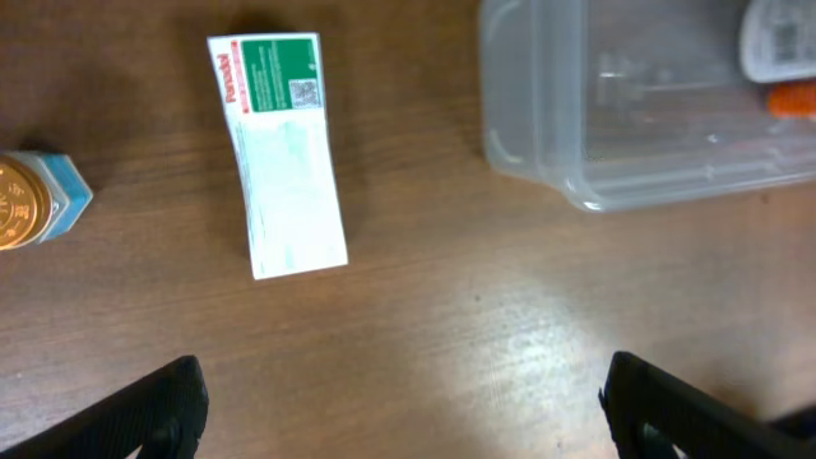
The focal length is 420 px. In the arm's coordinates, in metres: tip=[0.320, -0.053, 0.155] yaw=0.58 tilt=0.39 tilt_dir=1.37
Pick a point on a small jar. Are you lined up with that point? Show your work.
Small jar: at (32, 211)
Spot straight below the gripper: (336, 247)
Error right in the picture ≈ -0.124 m
Error up in the picture ≈ 0.026 m
Picture right, in the arm's axes = (cos(yaw), sin(yaw)) = (cos(0.58), sin(0.58)) = (0.836, 0.548)
Picture up, in the arm's axes = (-sin(yaw), cos(yaw)) = (-0.548, 0.836)
Move = error right × picture right + error up × picture up = -0.124 × (0.836, 0.548) + 0.026 × (-0.548, 0.836) = (-0.118, -0.046) m
New position = tip + move = (0.320, -0.053) + (-0.118, -0.046) = (0.202, -0.099) m
Length of the move = √((-0.118)² + (-0.046)²) = 0.127 m
Lined up (within 0.02 m)? 0.127 ≥ 0.02, so no
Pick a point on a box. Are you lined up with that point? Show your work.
Box: at (282, 158)
Spot straight below the gripper: (336, 247)
Error right in the picture ≈ -0.026 m
Error up in the picture ≈ 0.047 m
Picture right, in the arm's axes = (cos(yaw), sin(yaw)) = (cos(0.58), sin(0.58)) = (0.836, 0.548)
Picture up, in the arm's axes = (-sin(yaw), cos(yaw)) = (-0.548, 0.836)
Move = error right × picture right + error up × picture up = -0.026 × (0.836, 0.548) + 0.047 × (-0.548, 0.836) = (-0.047, 0.025) m
New position = tip + move = (0.320, -0.053) + (-0.047, 0.025) = (0.273, -0.028) m
Length of the move = √((-0.047)² + 0.025²) = 0.053 m
Lined up (within 0.02 m)? 0.053 ≥ 0.02, so no
